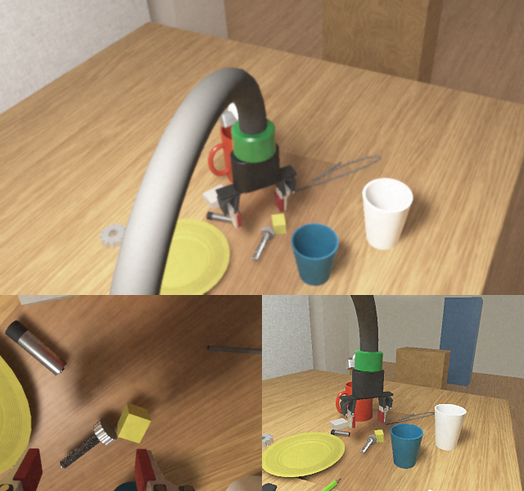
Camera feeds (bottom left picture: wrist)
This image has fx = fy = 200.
the block seen at (133,423) minus the battery seen at (35,347) depth: 25 mm
the bolt seen at (102,433) range from camera: 172 mm
range the bolt seen at (102,433) to the battery seen at (35,347): 90 mm
the point at (64,454) camera depth: 204 mm
the point at (187,354) → the block seen at (133,423) length: 74 mm
depth to the point at (113,389): 181 mm
farther from viewpoint the point at (124,326) vs the point at (104,417): the point at (104,417)
the point at (187,354) z distance from camera: 176 mm
